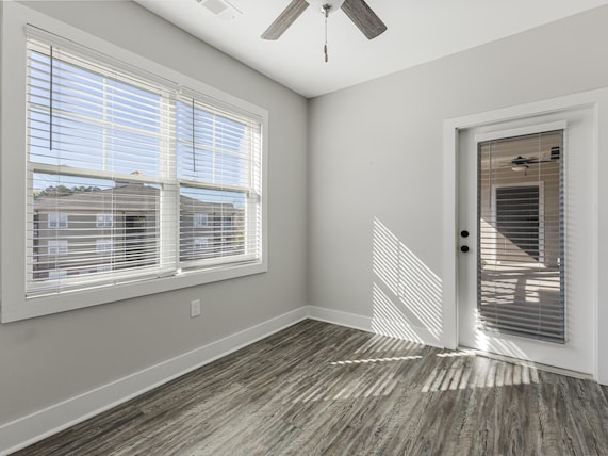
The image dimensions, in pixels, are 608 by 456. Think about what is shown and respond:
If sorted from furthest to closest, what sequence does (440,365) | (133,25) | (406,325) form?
(406,325)
(440,365)
(133,25)

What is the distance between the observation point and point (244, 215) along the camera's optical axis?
3.16m

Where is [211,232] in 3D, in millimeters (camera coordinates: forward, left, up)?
(2803, 832, -42)

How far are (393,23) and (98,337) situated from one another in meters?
3.06

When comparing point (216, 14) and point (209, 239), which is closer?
point (216, 14)

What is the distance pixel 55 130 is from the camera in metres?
1.81

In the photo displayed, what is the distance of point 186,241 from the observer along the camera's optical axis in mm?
2574

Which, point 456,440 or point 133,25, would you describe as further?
point 133,25

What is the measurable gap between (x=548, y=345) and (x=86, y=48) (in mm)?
3948

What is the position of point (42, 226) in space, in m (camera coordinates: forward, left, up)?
(1.77, 1.50, 0.01)

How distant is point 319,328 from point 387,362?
3.22ft

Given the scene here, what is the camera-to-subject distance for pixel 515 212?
8.88 ft

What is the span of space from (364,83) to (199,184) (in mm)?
2129

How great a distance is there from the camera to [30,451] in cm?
163

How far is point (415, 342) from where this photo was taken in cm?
314

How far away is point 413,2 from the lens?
7.26ft

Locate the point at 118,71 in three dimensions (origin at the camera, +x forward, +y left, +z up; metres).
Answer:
(2.10, 1.25, 1.05)

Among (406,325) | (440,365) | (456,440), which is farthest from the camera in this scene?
(406,325)

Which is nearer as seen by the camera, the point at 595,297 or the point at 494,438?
the point at 494,438

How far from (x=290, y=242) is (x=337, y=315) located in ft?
3.36

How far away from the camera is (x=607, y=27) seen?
229cm

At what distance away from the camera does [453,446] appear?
5.59 feet

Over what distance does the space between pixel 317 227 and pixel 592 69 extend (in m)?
2.73
